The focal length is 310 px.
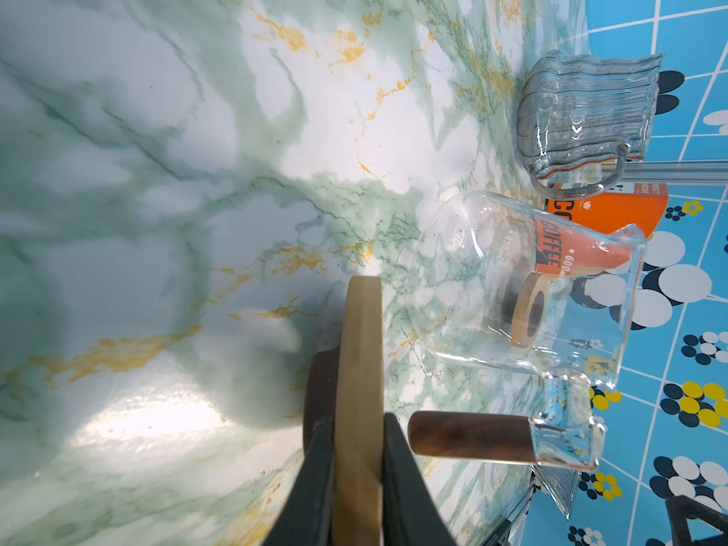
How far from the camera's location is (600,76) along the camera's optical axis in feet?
0.793

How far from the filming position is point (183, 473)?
11.7 cm

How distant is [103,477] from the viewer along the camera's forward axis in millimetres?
98

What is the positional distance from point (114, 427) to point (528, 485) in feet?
2.809

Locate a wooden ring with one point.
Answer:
(361, 378)

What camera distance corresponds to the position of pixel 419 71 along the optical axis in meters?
0.170

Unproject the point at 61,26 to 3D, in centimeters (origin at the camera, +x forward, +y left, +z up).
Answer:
(6.9, 7.4, 5.6)

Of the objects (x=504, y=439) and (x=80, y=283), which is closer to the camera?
(x=80, y=283)

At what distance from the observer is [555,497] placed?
56.2 cm

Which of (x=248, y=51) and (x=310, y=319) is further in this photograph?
(x=310, y=319)

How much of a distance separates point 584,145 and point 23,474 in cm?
36.5

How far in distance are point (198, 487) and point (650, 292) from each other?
0.912 meters

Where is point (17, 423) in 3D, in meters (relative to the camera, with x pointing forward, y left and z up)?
(0.081, 0.091, -0.037)

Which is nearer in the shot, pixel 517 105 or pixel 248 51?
pixel 248 51

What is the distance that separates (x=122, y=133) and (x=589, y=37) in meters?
0.659

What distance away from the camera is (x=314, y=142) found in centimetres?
12.9

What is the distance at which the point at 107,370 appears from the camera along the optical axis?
0.303ft

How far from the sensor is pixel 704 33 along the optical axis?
42.6 cm
